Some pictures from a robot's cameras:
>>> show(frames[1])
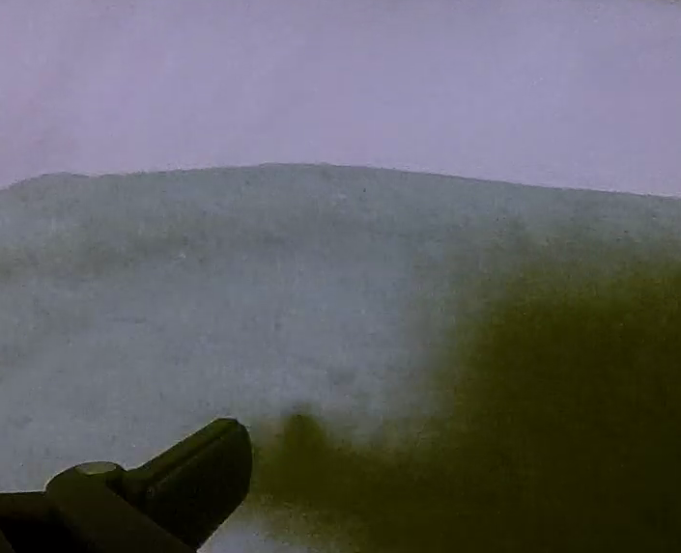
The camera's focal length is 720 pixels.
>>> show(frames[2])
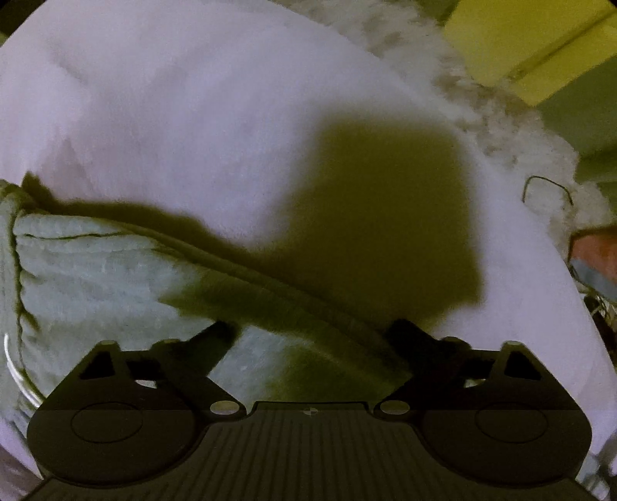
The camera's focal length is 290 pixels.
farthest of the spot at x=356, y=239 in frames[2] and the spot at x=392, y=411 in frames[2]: the spot at x=356, y=239 in frames[2]
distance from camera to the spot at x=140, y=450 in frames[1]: 178 mm
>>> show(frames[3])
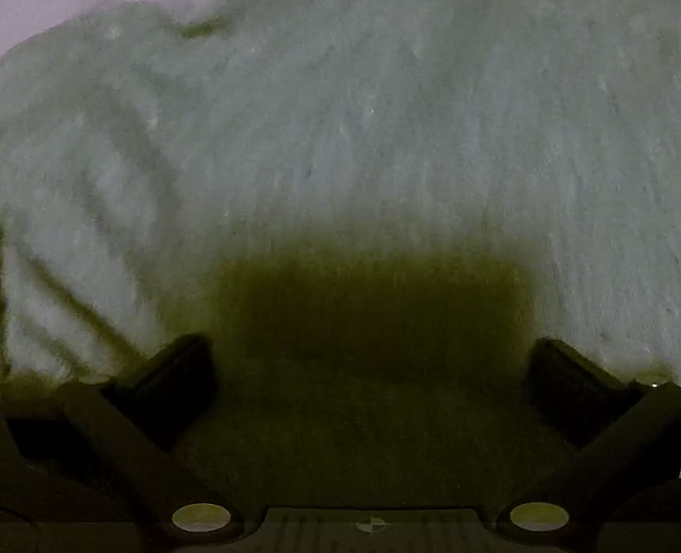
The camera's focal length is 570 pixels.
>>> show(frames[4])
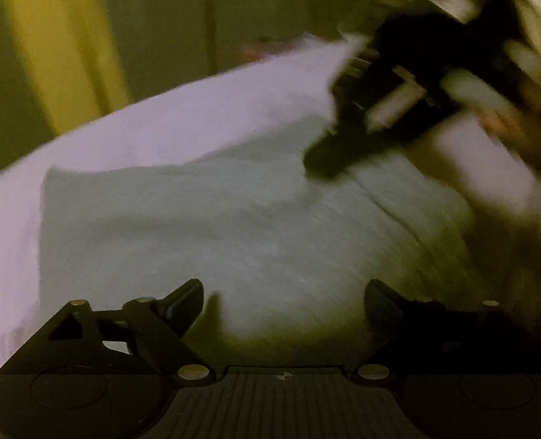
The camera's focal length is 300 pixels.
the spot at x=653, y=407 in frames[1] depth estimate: 162 mm
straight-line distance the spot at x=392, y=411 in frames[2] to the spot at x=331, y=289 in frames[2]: 96 mm
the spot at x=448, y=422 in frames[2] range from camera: 52 mm
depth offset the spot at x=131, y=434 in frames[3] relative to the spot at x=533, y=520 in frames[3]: 21 mm
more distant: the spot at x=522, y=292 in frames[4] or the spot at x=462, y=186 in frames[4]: the spot at x=462, y=186 in frames[4]
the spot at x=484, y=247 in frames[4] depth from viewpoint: 283 mm
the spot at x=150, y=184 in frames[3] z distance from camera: 179 mm
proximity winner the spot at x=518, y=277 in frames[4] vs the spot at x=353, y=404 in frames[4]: the spot at x=353, y=404 in frames[4]
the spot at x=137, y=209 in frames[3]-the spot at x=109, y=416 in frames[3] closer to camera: the spot at x=109, y=416 in frames[3]
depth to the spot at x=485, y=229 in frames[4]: 299 mm
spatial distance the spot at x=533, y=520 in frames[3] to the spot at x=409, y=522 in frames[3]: 15 mm
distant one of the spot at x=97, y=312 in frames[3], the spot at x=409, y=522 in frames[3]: the spot at x=97, y=312 in frames[3]
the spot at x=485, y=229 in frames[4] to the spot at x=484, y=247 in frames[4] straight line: 30 mm
